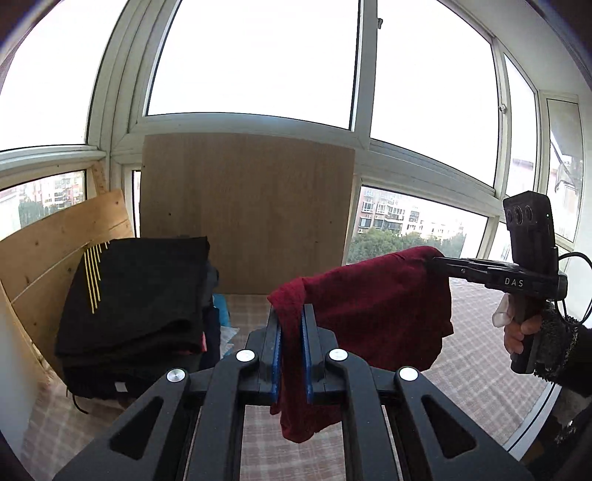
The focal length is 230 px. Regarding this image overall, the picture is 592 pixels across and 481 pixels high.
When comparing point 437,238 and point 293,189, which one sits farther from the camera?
point 437,238

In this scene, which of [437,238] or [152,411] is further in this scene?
[437,238]

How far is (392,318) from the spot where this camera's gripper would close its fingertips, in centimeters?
10.0

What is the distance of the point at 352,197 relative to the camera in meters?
0.647

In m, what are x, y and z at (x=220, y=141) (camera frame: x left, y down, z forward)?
(0.177, -0.263, 0.482)

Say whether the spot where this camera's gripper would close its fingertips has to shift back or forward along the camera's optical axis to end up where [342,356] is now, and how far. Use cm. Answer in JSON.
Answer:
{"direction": "back", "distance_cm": 5.3}

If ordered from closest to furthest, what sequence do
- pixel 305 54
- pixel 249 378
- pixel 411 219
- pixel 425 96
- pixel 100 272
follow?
pixel 249 378
pixel 100 272
pixel 305 54
pixel 425 96
pixel 411 219

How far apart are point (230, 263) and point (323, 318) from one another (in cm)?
46.2

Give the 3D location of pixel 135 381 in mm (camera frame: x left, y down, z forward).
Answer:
(206, 170, 205)

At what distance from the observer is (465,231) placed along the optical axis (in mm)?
928

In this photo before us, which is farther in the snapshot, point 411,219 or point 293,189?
point 411,219

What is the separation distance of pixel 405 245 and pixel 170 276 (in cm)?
85.9

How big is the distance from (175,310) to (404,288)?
0.249 meters

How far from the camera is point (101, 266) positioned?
10.52 inches

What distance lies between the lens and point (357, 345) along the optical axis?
164 millimetres

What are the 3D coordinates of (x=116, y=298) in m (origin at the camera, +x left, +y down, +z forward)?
(0.244, 0.066, 0.237)

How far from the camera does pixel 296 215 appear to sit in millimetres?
582

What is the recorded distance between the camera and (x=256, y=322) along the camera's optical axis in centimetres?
49.2

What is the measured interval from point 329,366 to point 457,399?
461 mm

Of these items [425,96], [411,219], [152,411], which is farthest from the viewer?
[411,219]

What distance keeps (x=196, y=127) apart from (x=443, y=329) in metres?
0.649

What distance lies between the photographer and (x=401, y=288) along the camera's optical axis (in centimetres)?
18.0

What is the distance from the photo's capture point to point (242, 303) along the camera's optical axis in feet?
1.795

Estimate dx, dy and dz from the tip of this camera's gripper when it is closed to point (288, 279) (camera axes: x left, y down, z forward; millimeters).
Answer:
(14, 46, 497)

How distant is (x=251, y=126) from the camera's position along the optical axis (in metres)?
0.519

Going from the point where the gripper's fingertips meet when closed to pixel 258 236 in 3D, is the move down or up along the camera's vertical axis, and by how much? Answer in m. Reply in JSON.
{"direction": "up", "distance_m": 0.070}

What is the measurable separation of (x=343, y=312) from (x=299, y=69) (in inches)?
26.11
